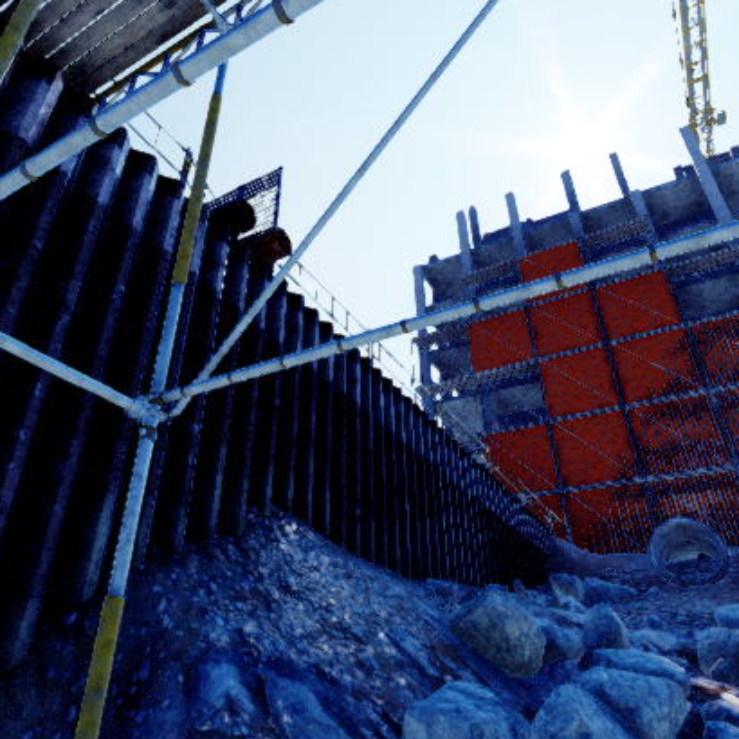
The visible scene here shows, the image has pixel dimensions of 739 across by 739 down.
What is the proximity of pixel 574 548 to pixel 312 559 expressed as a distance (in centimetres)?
1850

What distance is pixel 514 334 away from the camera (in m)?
37.2

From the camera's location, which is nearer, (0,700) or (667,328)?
(0,700)

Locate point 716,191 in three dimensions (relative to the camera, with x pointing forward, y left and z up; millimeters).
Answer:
(37078, -21485, 11224)

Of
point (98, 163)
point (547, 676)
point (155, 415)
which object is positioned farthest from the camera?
point (547, 676)

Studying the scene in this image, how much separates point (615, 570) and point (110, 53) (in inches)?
874

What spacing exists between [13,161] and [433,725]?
6.05m

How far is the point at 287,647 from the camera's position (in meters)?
5.50

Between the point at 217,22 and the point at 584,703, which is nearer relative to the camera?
the point at 217,22

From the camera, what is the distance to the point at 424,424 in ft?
45.9

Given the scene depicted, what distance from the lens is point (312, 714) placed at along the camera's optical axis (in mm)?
4817

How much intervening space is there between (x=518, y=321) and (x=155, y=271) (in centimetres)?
3295

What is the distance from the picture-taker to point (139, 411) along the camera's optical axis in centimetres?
321

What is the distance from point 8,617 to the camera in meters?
4.49

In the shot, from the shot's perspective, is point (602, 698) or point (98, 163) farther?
point (602, 698)

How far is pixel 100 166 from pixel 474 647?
25.4 ft

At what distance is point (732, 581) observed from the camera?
18606mm

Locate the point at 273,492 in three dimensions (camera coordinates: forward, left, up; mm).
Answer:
(8108, 1381, -1703)

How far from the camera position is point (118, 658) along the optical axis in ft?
15.4

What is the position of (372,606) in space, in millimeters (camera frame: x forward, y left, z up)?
(7198, 0, -2853)

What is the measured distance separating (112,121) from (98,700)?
2.50 metres

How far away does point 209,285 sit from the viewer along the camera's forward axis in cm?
775

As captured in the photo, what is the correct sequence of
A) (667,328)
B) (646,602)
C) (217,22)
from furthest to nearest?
(667,328) → (646,602) → (217,22)
